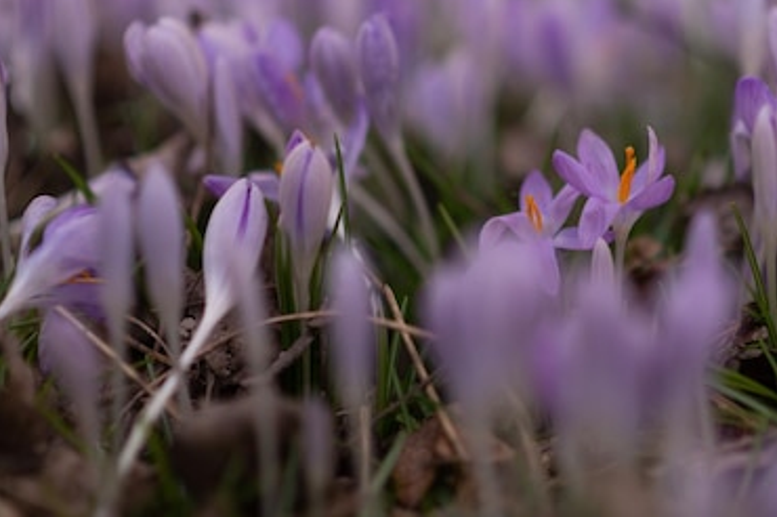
width of the crocus bud at (162,249) in scene ... 1.2 centimeters.
depth of the crocus bud at (162,249) ... 64.5 centimeters.
